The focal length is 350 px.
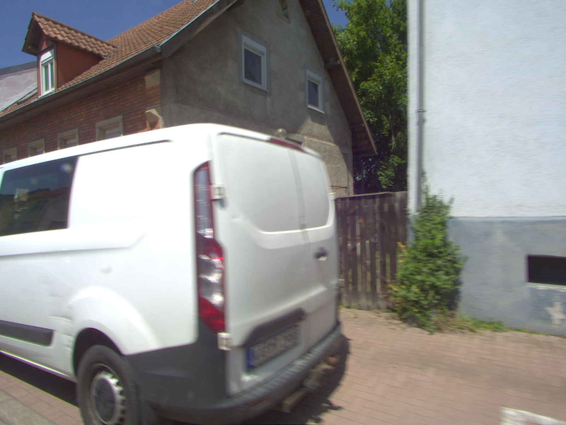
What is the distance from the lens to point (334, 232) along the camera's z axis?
2.90 meters

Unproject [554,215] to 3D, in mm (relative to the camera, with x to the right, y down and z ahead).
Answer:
(2950, 35, 3784)

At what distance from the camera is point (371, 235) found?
197 inches

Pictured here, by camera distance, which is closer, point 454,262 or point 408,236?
point 454,262

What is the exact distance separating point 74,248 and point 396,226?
386 centimetres

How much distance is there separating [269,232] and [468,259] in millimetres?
3130

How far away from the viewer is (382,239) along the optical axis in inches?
193

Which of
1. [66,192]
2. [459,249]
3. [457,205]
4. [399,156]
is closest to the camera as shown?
[66,192]

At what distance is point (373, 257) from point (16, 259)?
4109 mm

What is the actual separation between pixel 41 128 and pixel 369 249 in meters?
11.0

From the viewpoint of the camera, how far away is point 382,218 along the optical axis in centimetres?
491

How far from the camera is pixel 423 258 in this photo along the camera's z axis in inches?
166

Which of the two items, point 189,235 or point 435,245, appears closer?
point 189,235

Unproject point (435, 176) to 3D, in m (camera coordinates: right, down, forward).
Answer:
(1.97, -0.44, 4.48)

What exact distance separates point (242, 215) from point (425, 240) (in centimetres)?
306

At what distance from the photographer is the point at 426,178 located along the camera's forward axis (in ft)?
14.9

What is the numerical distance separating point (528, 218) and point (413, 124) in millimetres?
1721

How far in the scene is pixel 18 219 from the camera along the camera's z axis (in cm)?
298

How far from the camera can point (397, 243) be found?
15.6 feet

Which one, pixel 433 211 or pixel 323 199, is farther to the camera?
pixel 433 211

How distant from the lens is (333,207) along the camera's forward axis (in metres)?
2.97

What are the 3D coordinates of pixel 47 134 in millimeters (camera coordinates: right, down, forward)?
(-7212, -2295, 10665)

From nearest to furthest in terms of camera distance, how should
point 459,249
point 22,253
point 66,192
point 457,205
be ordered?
point 66,192, point 22,253, point 459,249, point 457,205
